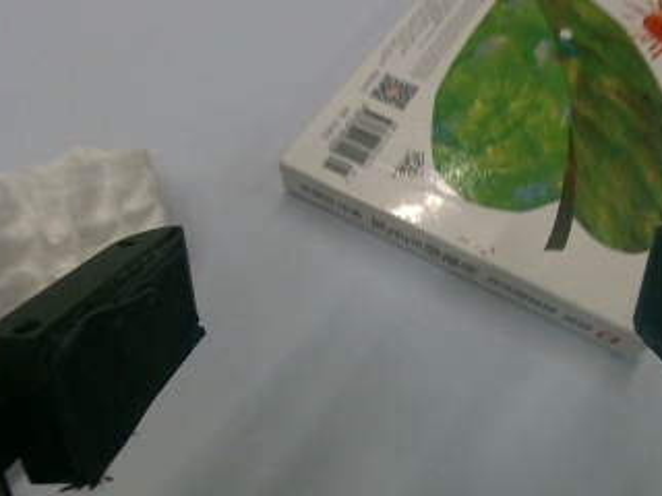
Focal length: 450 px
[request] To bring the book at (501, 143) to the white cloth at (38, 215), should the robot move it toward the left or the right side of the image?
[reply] left
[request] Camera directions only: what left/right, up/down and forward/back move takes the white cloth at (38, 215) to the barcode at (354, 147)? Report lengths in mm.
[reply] 99 right, 24 up, 14 forward
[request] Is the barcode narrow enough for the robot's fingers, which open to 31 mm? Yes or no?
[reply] yes
